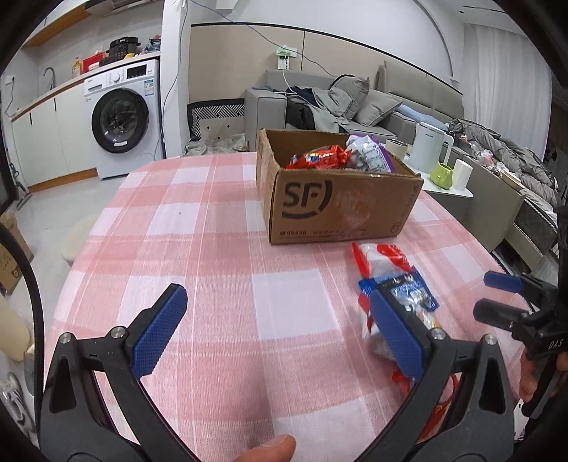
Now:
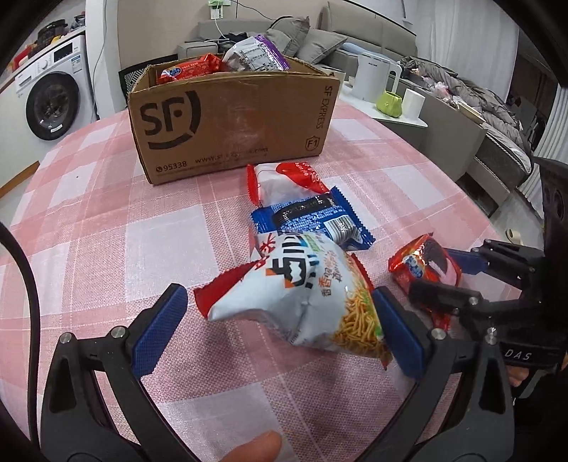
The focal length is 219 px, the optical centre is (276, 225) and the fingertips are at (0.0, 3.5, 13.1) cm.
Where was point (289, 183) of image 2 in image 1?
[389, 263]
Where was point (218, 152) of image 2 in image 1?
[332, 228]
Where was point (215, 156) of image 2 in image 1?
[329, 231]
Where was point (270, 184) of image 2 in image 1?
[376, 263]
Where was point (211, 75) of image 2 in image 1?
[344, 170]
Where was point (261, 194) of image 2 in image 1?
[370, 270]
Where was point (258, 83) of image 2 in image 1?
[373, 181]
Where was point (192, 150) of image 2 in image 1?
[313, 224]
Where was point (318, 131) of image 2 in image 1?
[401, 218]
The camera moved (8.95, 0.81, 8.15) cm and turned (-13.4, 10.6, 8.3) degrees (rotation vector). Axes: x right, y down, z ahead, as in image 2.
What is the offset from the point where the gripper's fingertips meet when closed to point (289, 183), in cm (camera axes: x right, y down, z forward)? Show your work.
Match in image 1: (389, 263)
Lens distortion: too large to triangulate
Depth ≈ 19.7 cm
Right of the camera = (x − centre x) × depth / focal length = (289 − 276) × 19.7 / 219 = 1.2 cm
Down from the camera = (y − centre y) × depth / focal length = (183 − 225) × 19.7 / 219 = -3.8 cm
From the fingertips = (right, down, depth) − fingertips = (1.2, -3.8, 19.7) − (0.0, 3.5, 13.1) = (1.2, -7.3, 6.6) cm
Is that point where the fingertips would close? no
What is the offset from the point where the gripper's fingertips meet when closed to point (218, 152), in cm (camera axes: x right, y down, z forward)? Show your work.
Match in image 1: (332, 228)
Lens distortion: too large to triangulate
Depth ≈ 25.1 cm
Right of the camera ≈ -7.1 cm
Down from the camera ≈ -8.9 cm
From the fingertips = (right, down, depth) − fingertips = (-7.1, -8.9, 25.1) − (0.0, 3.5, 13.1) = (-7.1, -12.4, 12.0) cm
Is that point where the fingertips would close? no
